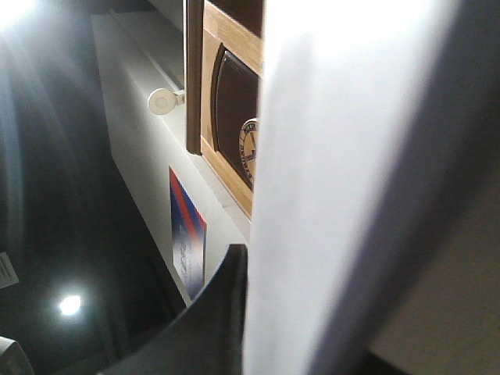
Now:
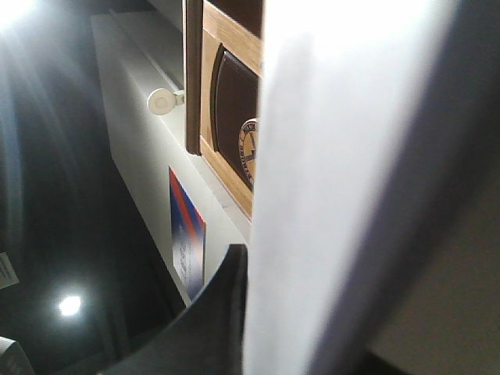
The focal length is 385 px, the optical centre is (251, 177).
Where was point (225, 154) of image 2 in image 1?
[225, 153]
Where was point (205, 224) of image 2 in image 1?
[205, 224]
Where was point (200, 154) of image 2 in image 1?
[200, 153]
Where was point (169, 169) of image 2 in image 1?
[170, 168]
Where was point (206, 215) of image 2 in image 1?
[206, 214]
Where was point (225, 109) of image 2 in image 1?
[225, 109]
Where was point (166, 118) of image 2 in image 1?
[167, 118]
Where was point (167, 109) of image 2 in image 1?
[167, 109]
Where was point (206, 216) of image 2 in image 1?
[206, 215]
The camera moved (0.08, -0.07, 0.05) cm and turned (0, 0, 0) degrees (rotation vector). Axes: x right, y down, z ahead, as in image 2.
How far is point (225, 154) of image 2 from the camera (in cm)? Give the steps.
Same point in image 1: (225, 153)
Lens distortion: small
Corrected for the turn = (225, 153) rotated by (0, 0, 0) degrees = (225, 153)
Shift in y = 153 - 154 = -1 px, too small to triangulate
Estimated depth ≈ 105.4 cm
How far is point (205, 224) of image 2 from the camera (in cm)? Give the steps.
Same point in image 1: (205, 224)
Lens distortion: small
Corrected for the turn = (205, 224) rotated by (0, 0, 0) degrees = (205, 224)
Shift in x = 205 - 205 = 0 px, too small to triangulate
Estimated depth ≈ 153.0 cm
